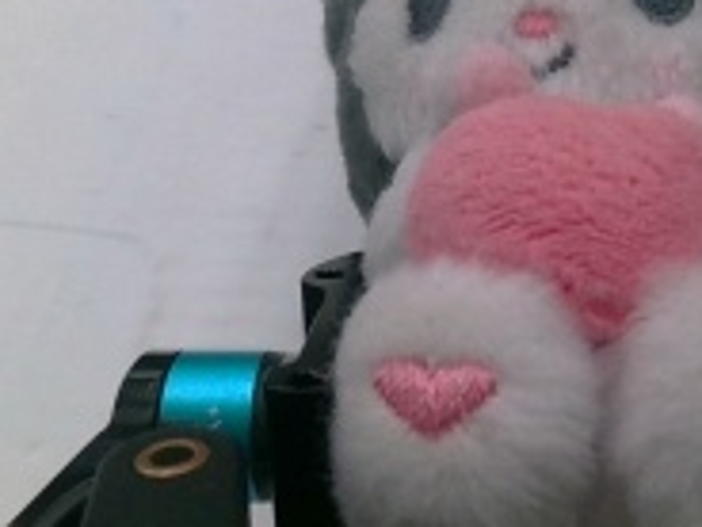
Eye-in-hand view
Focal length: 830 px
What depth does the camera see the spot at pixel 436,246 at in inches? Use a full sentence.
Looking through the camera, the spot at pixel 436,246 is about 2.7 in away.
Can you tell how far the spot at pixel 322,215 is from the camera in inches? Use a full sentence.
The range from the camera to the spot at pixel 322,215 is 11.8 in.
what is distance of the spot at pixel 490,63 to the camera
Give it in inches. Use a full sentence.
The distance between the lens and the spot at pixel 490,63 is 3.1 in.
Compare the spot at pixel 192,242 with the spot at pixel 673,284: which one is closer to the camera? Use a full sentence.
Comparing how far the spot at pixel 192,242 and the spot at pixel 673,284 are from the camera, the nearer is the spot at pixel 673,284.
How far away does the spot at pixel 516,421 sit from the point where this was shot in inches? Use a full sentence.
The distance between the camera and the spot at pixel 516,421 comes out to 2.3 in.
